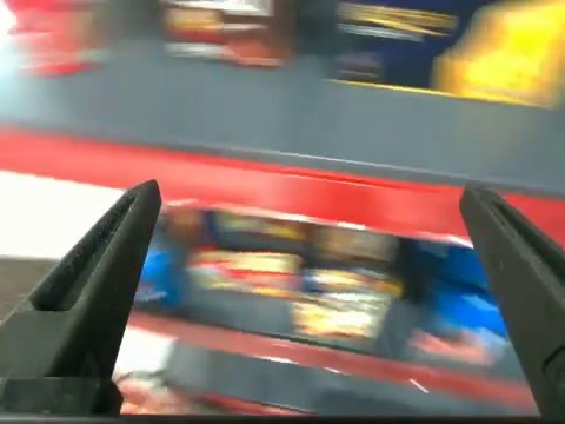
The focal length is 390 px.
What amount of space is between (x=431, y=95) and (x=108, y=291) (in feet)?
1.008

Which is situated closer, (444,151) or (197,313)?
(444,151)

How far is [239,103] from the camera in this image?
325mm

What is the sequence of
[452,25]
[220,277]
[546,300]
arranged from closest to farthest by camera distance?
[546,300]
[452,25]
[220,277]

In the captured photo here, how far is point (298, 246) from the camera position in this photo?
0.629 m

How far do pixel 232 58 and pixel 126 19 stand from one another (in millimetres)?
145

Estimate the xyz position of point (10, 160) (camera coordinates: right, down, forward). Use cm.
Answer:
(-23.6, -4.4, 32.8)

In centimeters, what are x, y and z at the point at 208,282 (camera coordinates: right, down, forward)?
(-11.8, 11.3, 61.5)

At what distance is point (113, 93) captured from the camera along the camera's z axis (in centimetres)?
34.0

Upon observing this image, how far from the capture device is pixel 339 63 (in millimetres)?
320

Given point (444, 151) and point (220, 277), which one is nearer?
point (444, 151)

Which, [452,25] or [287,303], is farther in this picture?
[287,303]

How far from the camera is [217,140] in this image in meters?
0.300

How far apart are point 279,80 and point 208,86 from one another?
6.3 cm

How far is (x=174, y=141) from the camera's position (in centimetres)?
30.2

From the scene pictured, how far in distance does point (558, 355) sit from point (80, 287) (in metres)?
0.101

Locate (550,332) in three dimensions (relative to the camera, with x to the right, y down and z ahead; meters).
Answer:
(0.056, 0.025, 0.080)

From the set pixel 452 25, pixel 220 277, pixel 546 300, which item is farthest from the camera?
pixel 220 277

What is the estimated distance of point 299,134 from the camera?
300 mm

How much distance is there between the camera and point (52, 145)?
0.312 m

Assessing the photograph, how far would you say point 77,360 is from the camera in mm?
71

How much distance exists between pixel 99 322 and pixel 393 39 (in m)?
0.290

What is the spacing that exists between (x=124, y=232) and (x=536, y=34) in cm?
30.3
